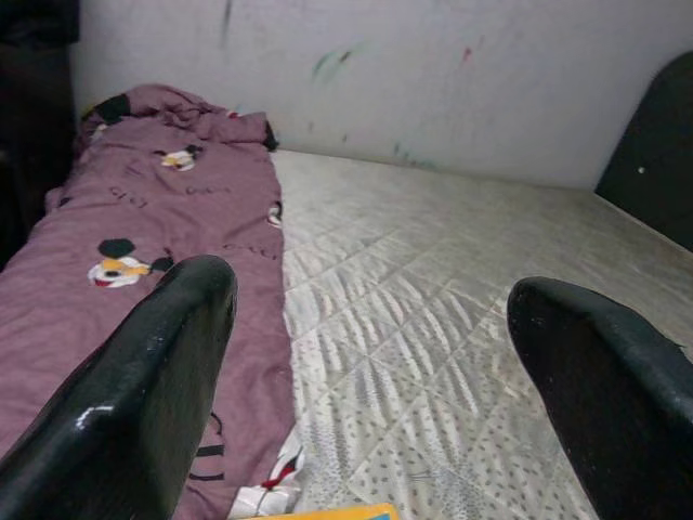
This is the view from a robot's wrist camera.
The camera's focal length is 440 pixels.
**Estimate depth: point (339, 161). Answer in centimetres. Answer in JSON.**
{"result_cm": 139.7}

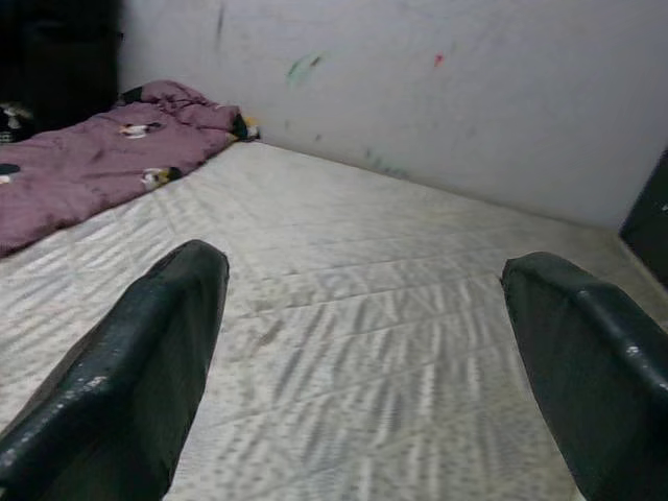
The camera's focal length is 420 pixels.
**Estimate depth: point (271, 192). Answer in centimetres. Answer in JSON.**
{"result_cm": 116.3}

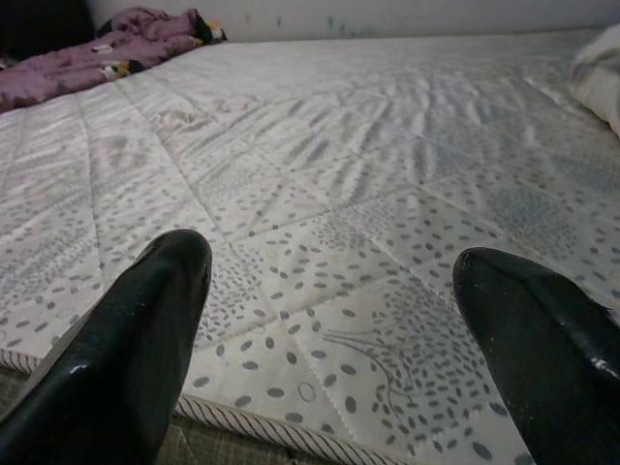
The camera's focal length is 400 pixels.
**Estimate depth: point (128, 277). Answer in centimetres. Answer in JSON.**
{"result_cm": 7.3}

